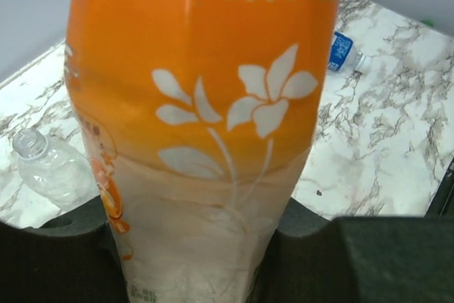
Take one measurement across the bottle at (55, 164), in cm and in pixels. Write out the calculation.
Physical size: about 6.1 cm
Endpoints: (37, 192), (69, 145)
Apparent size = sqrt((69 - 37)^2 + (192 - 145)^2) = 57 px
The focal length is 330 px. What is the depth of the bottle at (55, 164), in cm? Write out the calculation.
Distance from the camera = focal length * physical size / apparent size = 330 * 6.1 / 57 = 35.3 cm
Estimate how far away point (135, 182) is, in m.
0.068
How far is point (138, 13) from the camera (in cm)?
5.8
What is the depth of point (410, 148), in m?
0.536
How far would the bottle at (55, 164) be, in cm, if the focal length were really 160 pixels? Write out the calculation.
Distance from the camera = focal length * physical size / apparent size = 160 * 6.1 / 57 = 17.1 cm
